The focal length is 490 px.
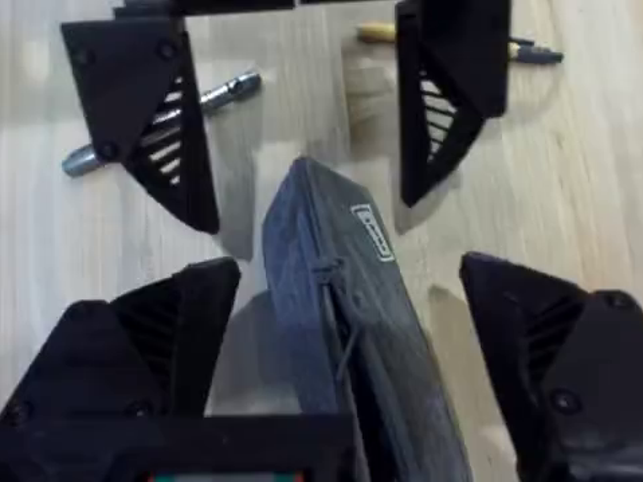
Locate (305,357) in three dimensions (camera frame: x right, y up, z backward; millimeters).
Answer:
(-8, -58, -247)

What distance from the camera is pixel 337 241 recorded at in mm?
234

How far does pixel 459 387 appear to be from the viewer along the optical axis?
314 mm

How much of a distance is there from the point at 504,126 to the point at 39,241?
1.057 feet

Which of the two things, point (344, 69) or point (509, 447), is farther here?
point (344, 69)

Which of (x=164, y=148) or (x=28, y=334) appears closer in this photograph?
(x=164, y=148)

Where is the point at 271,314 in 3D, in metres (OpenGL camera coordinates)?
(-0.032, -0.048, -0.322)

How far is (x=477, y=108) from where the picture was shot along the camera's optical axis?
21.2 cm

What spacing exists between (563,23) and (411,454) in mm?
315

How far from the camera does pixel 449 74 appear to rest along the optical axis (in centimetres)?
20.5

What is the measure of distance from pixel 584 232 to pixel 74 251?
1.117 feet

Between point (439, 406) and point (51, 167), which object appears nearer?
point (439, 406)

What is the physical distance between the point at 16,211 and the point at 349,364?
25.4cm

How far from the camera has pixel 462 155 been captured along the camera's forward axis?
0.753 ft

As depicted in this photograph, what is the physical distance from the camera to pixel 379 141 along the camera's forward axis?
336 mm

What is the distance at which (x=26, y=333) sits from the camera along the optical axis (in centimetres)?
32.4

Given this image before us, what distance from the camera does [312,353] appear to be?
9.35 inches

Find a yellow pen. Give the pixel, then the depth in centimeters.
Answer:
[377, 32], 33.9 centimeters
